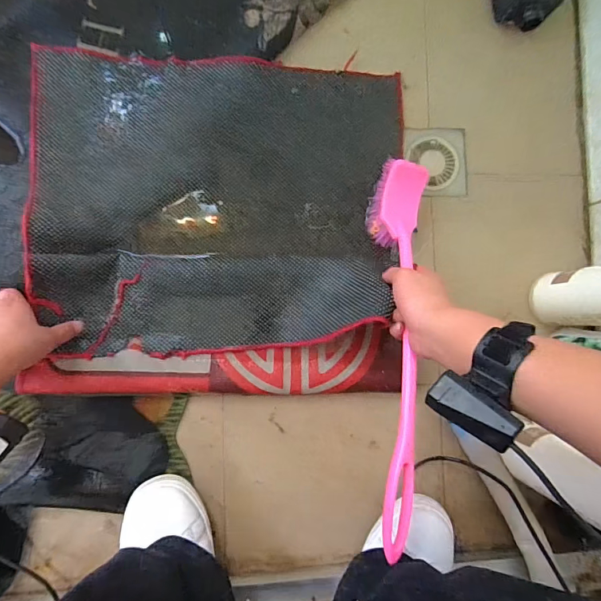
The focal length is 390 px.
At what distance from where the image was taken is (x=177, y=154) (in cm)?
51.9

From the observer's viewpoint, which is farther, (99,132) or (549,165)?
(549,165)

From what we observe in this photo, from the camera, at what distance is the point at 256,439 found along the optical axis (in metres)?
0.525

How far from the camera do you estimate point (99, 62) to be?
51.3 cm

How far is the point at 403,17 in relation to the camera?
1.911 ft

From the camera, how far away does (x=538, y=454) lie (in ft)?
1.561

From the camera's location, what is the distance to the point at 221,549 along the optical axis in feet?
1.687

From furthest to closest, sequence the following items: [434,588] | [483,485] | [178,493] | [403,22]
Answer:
1. [403,22]
2. [483,485]
3. [178,493]
4. [434,588]

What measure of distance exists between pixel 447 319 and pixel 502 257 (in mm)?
298

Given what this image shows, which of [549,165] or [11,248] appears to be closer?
[11,248]

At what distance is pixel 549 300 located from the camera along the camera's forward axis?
1.773 ft

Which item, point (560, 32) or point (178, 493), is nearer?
point (178, 493)

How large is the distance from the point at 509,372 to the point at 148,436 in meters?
0.425

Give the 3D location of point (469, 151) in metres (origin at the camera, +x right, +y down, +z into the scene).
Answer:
(0.248, -0.220, 0.578)

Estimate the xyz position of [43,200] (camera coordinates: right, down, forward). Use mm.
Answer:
(-311, -121, 475)

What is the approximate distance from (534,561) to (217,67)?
0.758 meters

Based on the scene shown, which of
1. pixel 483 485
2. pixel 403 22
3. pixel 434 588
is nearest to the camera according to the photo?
pixel 434 588

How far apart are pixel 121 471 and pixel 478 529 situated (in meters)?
0.478

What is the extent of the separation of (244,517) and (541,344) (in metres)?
0.420

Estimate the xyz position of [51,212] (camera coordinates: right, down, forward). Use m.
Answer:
(-0.300, -0.106, 0.474)

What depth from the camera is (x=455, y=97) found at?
22.88 inches

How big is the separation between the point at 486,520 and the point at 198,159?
61.8cm

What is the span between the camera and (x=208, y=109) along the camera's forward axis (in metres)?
0.522
